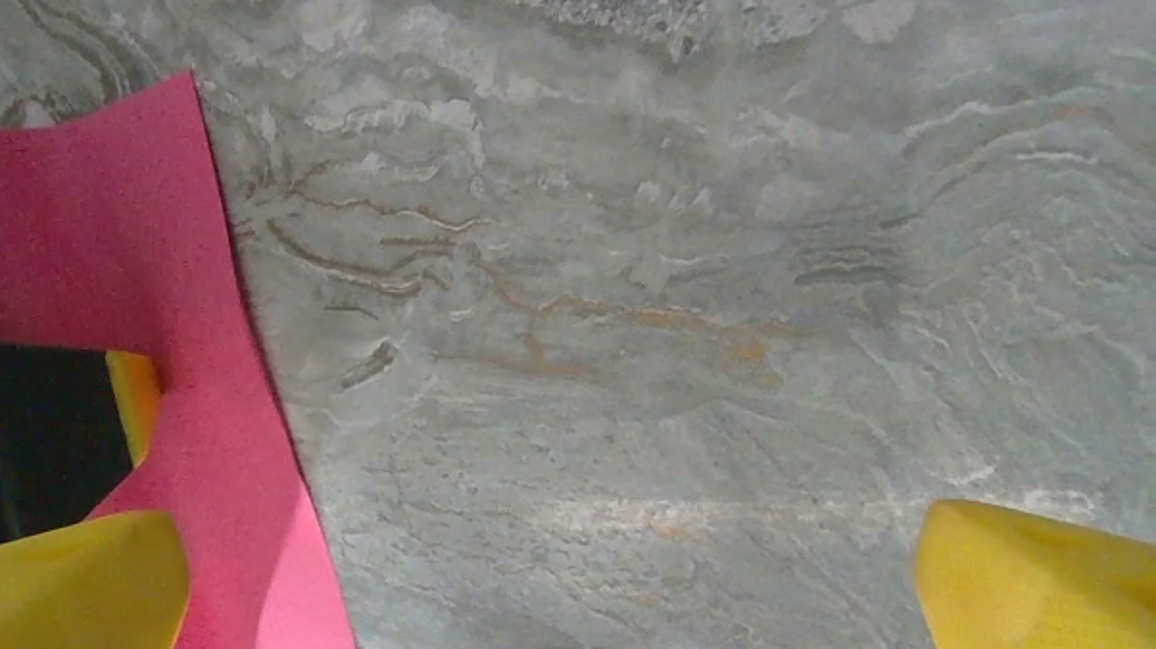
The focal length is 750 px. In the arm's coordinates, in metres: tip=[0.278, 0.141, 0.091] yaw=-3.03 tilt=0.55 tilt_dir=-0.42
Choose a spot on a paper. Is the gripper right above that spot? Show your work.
Paper: at (83, 225)
Going straight down, the gripper lands at: (719, 367)
Offset right in the image ≈ -0.214 m
Offset up in the image ≈ 0.022 m
Image right, in the arm's axes = (cos(yaw), sin(yaw)) = (cos(-3.03), sin(-3.03)) = (-0.994, -0.111)
Image up, in the arm's axes = (-sin(yaw), cos(yaw)) = (0.111, -0.994)
Move = offset right · image right + offset up · image up = -0.214 · (-0.994, -0.111) + 0.022 · (0.111, -0.994) = (0.215, 0.002) m
Goal = tip + move = (0.278, 0.141) + (0.215, 0.002) = (0.493, 0.143) m
Length of the move = √(0.215² + 0.002²) = 0.215 m
Lined up (within 0.02 m)? 0.215 ≥ 0.02, so no
